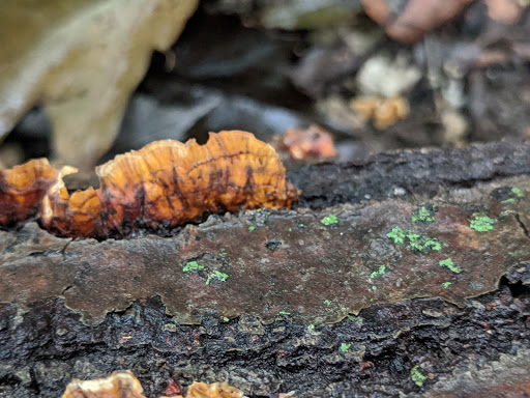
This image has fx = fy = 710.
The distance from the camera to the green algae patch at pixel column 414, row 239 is 12.9 centimetres.
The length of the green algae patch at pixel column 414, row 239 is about 1.0 centimetres.
